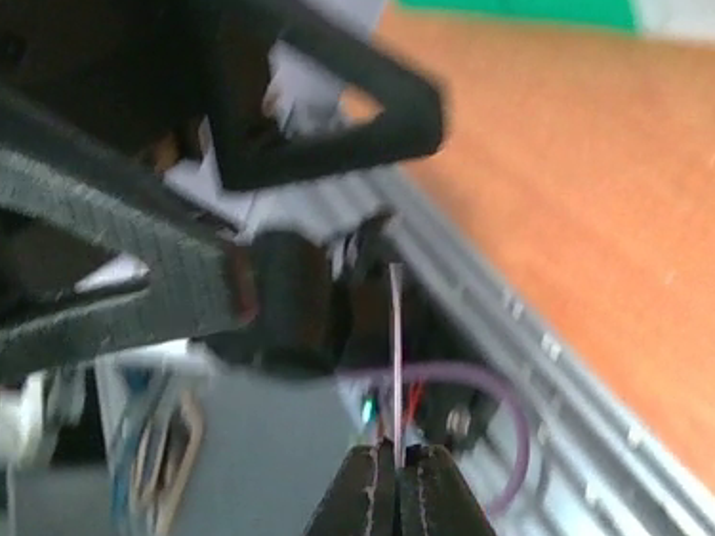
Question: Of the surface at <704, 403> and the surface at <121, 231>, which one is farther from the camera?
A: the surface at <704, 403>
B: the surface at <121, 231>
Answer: A

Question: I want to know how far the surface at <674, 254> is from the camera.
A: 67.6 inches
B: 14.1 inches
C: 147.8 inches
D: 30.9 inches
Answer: B

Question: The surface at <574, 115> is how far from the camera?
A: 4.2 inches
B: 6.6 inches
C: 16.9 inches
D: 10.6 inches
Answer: C

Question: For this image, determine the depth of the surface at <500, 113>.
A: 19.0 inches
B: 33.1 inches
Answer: A

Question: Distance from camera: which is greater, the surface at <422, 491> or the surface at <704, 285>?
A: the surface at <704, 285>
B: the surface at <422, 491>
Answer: A

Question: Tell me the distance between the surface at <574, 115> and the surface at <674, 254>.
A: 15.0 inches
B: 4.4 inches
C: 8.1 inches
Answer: B

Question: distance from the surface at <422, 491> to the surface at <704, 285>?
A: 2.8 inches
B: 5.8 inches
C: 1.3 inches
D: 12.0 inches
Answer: D

